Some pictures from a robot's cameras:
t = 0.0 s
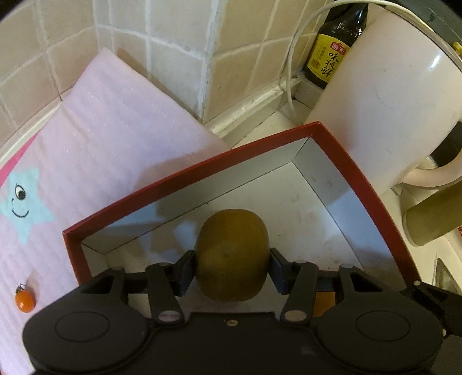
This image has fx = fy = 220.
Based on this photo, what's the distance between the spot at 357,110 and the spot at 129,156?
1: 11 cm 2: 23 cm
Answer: 2
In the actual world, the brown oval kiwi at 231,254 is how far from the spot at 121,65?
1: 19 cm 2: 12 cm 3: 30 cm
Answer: 1
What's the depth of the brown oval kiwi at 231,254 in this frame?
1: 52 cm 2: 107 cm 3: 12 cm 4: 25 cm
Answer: 3
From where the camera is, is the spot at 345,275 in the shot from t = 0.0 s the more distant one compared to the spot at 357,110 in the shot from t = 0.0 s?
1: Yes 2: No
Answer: 2
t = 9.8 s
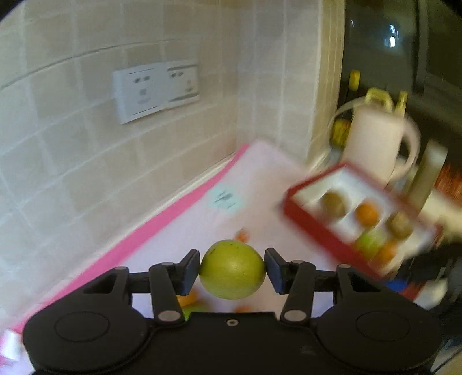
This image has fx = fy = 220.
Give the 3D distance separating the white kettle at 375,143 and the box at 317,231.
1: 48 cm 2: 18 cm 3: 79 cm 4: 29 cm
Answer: 4
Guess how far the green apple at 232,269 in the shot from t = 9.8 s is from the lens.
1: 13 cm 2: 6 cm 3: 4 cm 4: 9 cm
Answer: 1
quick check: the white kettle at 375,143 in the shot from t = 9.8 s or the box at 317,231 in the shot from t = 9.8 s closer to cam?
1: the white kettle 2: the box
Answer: 2
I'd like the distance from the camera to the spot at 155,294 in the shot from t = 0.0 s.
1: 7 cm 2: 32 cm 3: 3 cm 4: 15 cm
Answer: 1
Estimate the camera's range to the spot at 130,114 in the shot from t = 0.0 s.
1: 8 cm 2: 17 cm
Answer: 2
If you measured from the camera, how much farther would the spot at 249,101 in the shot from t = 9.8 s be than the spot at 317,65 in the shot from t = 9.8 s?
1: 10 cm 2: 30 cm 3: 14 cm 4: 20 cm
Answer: 3
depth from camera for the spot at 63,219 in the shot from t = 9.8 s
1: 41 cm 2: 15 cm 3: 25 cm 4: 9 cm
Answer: 3
